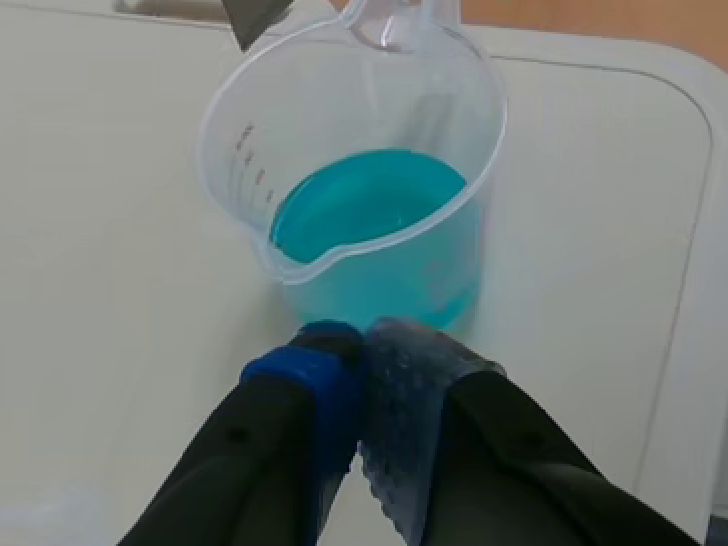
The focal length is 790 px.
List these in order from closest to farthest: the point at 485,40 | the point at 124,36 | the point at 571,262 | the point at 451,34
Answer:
1. the point at 451,34
2. the point at 571,262
3. the point at 485,40
4. the point at 124,36

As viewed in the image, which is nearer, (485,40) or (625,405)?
(625,405)

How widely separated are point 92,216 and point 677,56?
10.26 inches

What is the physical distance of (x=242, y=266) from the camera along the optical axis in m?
0.325

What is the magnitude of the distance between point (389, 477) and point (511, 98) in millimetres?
256

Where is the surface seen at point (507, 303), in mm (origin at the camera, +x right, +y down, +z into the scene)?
(52, 12, 296)

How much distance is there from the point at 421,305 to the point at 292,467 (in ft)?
0.570

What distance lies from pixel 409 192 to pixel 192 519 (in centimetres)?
23.9

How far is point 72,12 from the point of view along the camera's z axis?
431 millimetres

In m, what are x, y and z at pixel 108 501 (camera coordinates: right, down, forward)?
(-0.095, 0.085, 0.279)

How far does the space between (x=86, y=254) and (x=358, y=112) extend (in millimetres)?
138

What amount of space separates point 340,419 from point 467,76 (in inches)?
6.79

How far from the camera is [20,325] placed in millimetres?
328

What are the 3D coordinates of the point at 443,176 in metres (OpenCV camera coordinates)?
(0.029, -0.035, 0.296)

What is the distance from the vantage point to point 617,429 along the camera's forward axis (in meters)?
0.265

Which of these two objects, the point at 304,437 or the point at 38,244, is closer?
the point at 304,437

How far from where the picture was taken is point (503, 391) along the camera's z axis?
102mm

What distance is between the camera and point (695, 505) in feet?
0.818

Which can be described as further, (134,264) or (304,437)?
(134,264)

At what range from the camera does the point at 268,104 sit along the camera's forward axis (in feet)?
0.901

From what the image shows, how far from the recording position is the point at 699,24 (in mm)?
655

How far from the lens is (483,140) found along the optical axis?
0.853 feet

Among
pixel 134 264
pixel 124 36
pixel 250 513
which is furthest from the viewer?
pixel 124 36
